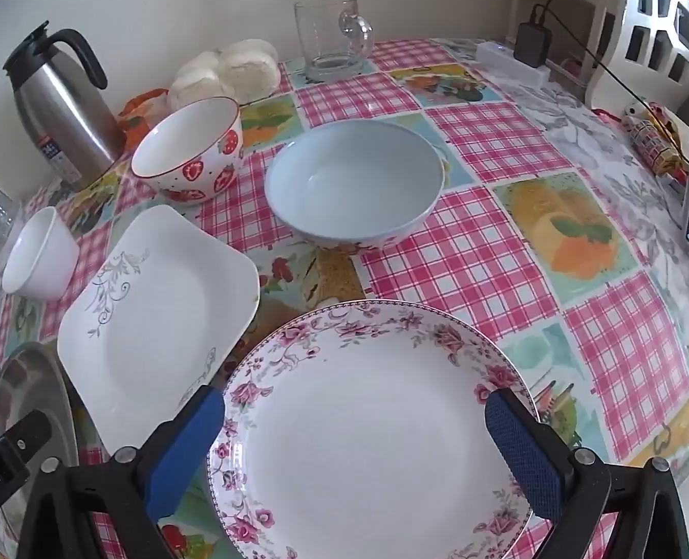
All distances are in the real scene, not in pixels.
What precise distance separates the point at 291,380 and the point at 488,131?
29.9 centimetres

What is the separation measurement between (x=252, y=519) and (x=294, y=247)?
18.6 cm

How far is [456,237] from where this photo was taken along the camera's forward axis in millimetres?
222

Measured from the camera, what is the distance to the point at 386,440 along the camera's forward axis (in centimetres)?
15.6

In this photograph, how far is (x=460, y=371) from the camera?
165 millimetres

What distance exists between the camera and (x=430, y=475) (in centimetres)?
14.3

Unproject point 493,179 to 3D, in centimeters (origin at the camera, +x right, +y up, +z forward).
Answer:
(13.0, 8.9, 24.6)

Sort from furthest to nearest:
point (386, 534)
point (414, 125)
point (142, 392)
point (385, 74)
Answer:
point (385, 74) → point (414, 125) → point (142, 392) → point (386, 534)

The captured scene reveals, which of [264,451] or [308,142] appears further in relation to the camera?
[308,142]

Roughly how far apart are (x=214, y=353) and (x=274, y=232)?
108mm

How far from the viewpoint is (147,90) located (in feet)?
1.33

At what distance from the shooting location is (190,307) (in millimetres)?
212

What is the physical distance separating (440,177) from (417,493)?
18.5 centimetres

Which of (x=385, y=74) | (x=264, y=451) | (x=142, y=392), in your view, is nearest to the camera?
(x=264, y=451)

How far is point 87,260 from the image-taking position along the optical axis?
10.46 inches

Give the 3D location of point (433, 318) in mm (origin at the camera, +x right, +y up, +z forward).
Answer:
(49, -21, 166)

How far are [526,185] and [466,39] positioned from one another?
1.362ft

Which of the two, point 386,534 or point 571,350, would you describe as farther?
point 571,350

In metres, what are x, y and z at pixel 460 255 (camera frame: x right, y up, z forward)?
(0.083, 0.017, 0.214)

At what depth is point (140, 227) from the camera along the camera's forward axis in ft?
0.76

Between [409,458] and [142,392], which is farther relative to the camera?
[142,392]

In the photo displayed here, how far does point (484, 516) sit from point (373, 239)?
0.17 meters

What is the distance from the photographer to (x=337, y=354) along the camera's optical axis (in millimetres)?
180
